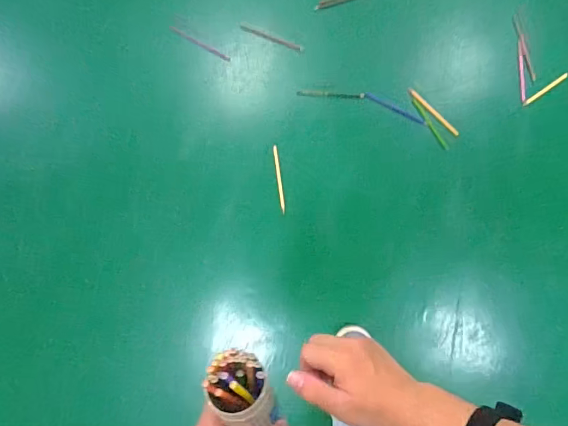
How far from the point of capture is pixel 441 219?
1.061m

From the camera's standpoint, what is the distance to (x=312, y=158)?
106.8cm

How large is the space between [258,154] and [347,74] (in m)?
0.305

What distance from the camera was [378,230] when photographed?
3.527 feet

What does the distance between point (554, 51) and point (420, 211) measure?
49.3 cm

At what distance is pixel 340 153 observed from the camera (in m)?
1.074

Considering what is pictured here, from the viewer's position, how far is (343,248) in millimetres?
1069

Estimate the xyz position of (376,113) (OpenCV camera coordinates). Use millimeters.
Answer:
(231, -248, 1069)

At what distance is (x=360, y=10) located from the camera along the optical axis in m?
1.079

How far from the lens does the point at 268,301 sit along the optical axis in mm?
1045

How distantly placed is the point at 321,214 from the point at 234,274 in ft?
0.875

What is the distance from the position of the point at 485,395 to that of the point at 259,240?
0.655 m

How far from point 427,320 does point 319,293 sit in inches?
10.71

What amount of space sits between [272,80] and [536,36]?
0.650 metres

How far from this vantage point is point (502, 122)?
1.098 metres

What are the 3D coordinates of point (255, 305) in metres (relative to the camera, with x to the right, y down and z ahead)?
(-0.071, 0.227, 1.054)

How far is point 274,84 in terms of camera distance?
1.076m

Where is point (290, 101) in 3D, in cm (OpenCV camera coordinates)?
(1.7, -28.0, 107.6)
